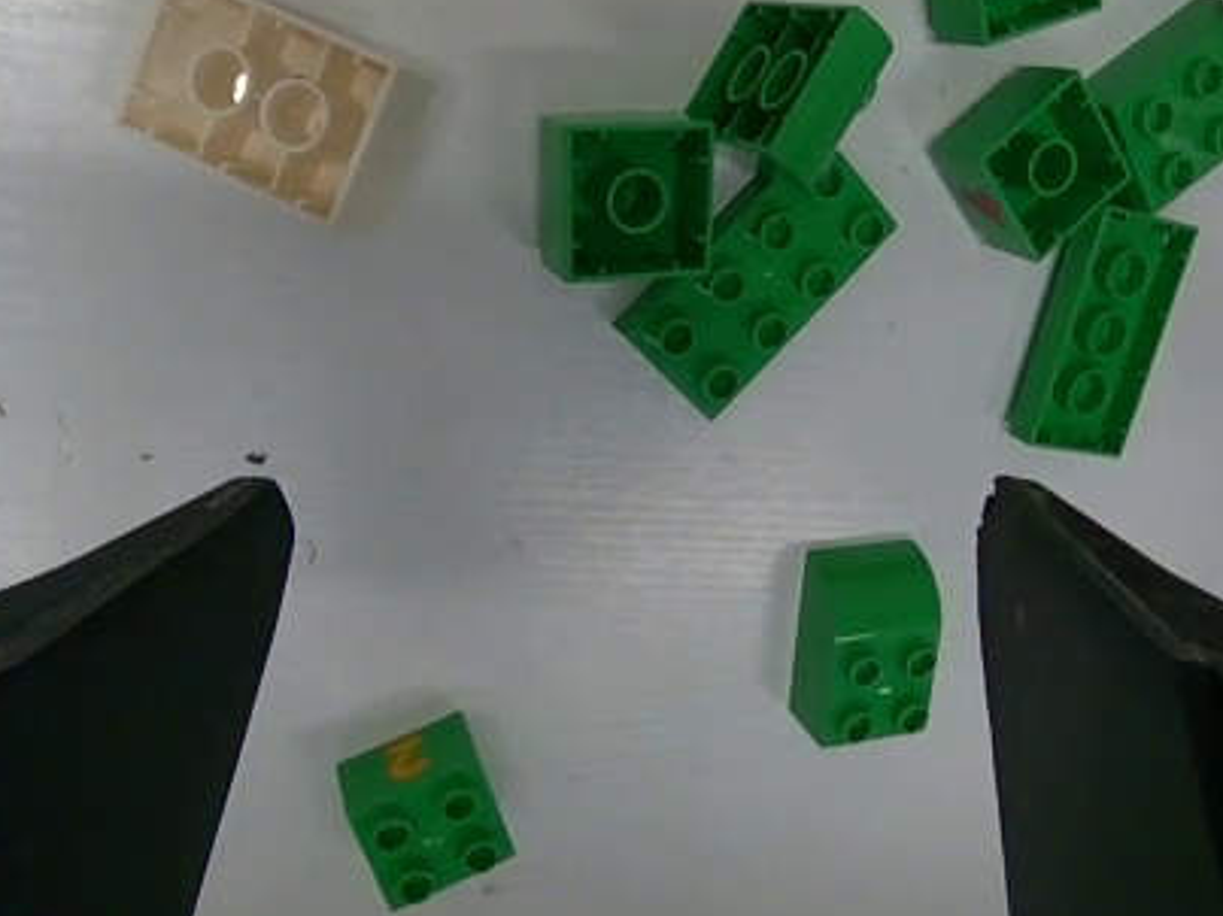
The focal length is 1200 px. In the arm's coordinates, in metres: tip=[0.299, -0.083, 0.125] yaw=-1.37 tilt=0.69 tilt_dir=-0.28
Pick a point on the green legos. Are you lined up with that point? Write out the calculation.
Green legos: at (760, 253)
Spot straight below the gripper: (419, 317)
Error right in the image ≈ 0.075 m
Error up in the image ≈ 0.011 m
Image right, in the arm's axes = (cos(yaw), sin(yaw)) = (cos(-1.37), sin(-1.37)) = (0.199, -0.980)
Image up, in the arm's axes = (-sin(yaw), cos(yaw)) = (0.980, 0.199)
Move = error right × image right + error up × image up = 0.075 × (0.199, -0.980) + 0.011 × (0.980, 0.199) = (0.026, -0.071) m
Goal = tip + move = (0.299, -0.083) + (0.026, -0.071) = (0.325, -0.154) m
Distance to move = √(0.026² + (-0.071)²) = 0.076 m
Lined up (within 0.02 m)? 0.076 ≥ 0.02, so no
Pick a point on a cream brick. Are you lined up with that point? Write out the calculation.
Cream brick: at (259, 101)
Spot straight below the gripper: (419, 317)
Error right in the image ≈ -0.030 m
Error up in the image ≈ 0.047 m
Image right, in the arm's axes = (cos(yaw), sin(yaw)) = (cos(-1.37), sin(-1.37)) = (0.199, -0.980)
Image up, in the arm's axes = (-sin(yaw), cos(yaw)) = (0.980, 0.199)
Move = error right × image right + error up × image up = -0.030 × (0.199, -0.980) + 0.047 × (0.980, 0.199) = (0.040, 0.039) m
Goal = tip + move = (0.299, -0.083) + (0.040, 0.039) = (0.339, -0.044) m
Distance to move = √(0.040² + 0.039²) = 0.056 m
Lined up (within 0.02 m)? 0.056 ≥ 0.02, so no
